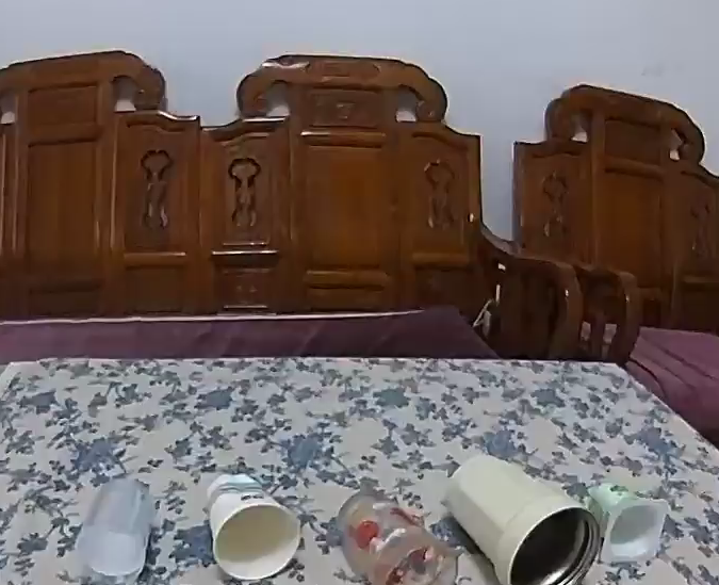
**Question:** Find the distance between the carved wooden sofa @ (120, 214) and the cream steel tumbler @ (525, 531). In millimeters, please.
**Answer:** About 1382 millimeters.

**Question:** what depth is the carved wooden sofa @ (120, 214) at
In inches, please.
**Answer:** About 61.9 inches.

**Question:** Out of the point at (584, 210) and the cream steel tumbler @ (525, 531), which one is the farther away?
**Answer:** The point at (584, 210).

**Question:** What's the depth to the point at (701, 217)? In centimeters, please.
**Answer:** About 177.1 centimeters.

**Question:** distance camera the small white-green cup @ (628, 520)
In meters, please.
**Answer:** About 0.544 meters.

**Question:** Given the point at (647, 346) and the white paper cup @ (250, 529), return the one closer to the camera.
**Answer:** The white paper cup @ (250, 529).

